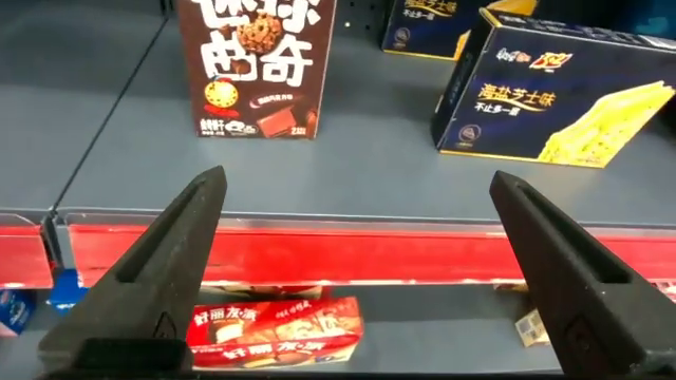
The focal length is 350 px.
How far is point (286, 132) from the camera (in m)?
0.267
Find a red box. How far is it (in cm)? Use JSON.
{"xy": [274, 327], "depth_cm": 47.6}
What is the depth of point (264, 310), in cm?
48.8
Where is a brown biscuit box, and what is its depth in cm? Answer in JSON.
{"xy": [257, 63], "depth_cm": 22.2}
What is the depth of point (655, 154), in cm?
34.8
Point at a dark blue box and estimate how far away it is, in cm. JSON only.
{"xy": [555, 100], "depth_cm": 26.3}
